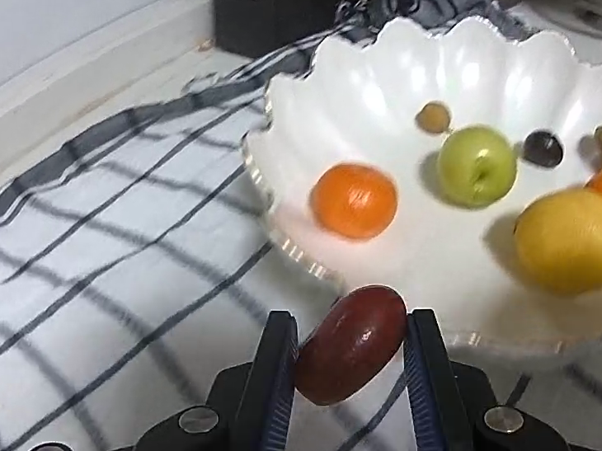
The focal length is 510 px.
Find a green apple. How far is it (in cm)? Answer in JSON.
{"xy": [476, 165], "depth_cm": 28.5}
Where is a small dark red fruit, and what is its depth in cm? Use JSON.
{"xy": [352, 356], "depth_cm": 11.3}
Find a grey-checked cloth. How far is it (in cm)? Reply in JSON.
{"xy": [43, 297], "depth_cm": 26.4}
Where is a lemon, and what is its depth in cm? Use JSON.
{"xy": [572, 241], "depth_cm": 23.0}
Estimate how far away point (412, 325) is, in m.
0.12
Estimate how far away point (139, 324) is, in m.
0.26
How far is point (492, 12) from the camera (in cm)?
51.7
